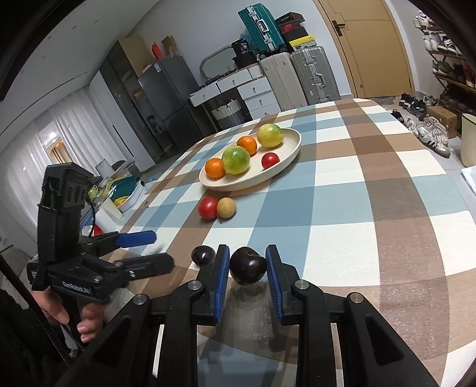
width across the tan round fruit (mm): 25
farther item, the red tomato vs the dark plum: red tomato
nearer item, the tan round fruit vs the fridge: tan round fruit
